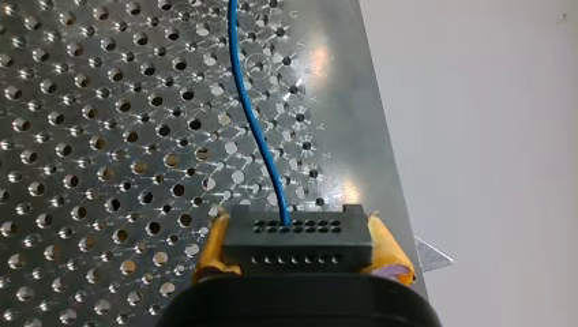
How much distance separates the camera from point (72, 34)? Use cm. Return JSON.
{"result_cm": 25.7}
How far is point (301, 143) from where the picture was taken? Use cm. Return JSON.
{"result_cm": 28.2}
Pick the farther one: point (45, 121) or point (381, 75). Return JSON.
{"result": "point (381, 75)"}
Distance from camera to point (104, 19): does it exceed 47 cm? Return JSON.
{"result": false}
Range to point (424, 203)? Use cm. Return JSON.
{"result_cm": 31.2}
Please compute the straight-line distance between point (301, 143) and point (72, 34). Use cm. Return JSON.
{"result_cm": 16.0}
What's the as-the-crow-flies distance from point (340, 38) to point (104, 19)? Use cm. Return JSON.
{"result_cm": 15.5}
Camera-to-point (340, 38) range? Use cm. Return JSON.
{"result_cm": 29.0}
